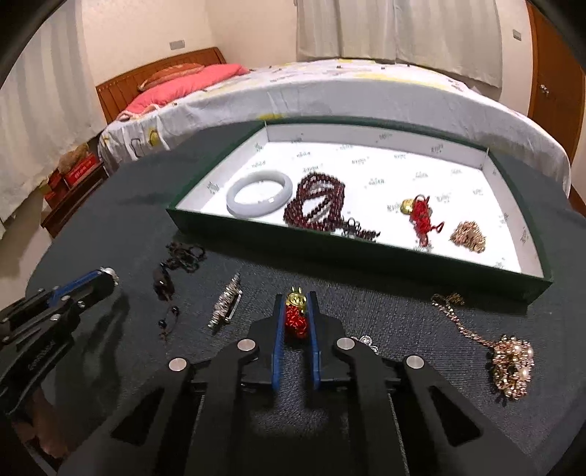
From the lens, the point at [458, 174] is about 212mm away.
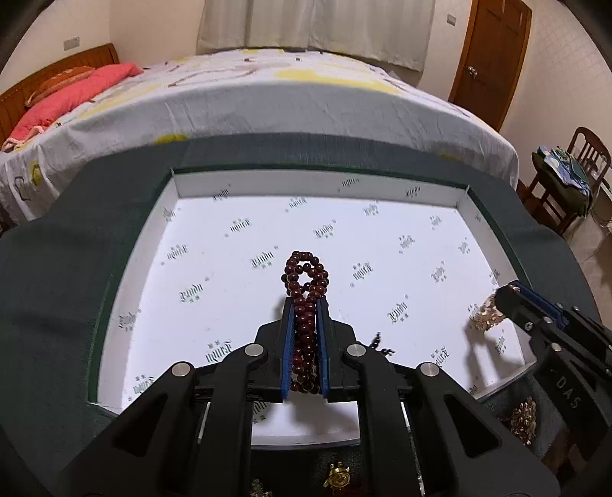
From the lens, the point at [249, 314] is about 148mm away.
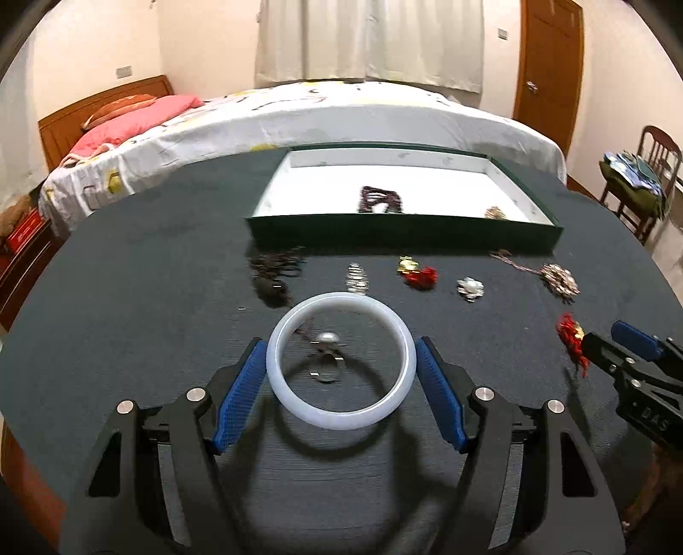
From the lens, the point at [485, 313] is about 180mm away.
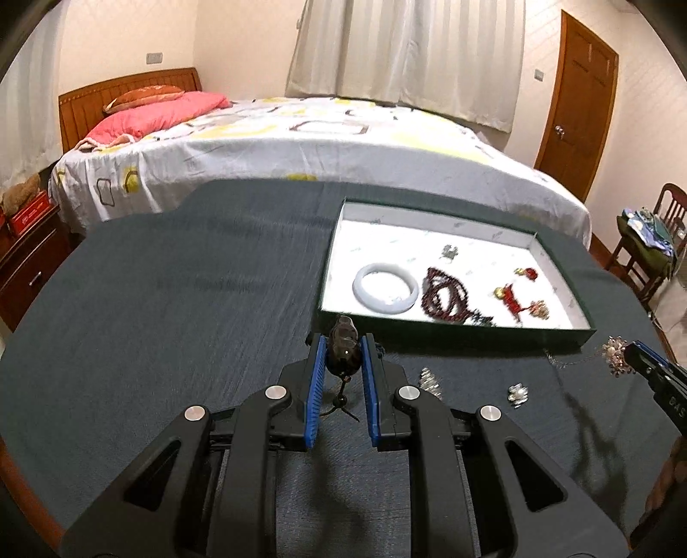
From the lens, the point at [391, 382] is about 84mm away.
